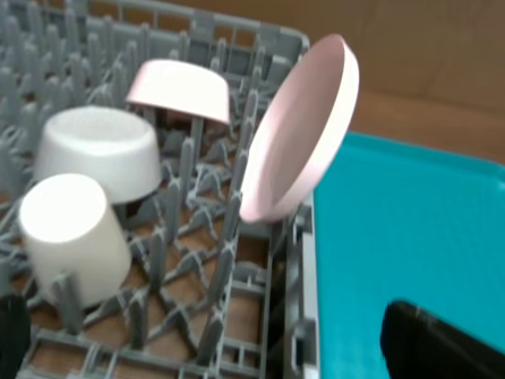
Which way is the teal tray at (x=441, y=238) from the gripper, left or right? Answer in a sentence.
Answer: For the teal tray, it's right.
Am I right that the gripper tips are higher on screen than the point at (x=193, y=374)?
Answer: Yes.
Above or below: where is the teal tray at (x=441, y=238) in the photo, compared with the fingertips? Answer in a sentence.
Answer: In the photo, the teal tray at (x=441, y=238) is above the fingertips.
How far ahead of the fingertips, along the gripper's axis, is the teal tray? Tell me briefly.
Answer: The teal tray: 11.0 inches.
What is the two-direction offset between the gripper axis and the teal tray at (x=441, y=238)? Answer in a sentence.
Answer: It's 10.6 inches right and 6.6 inches down in the gripper's frame.
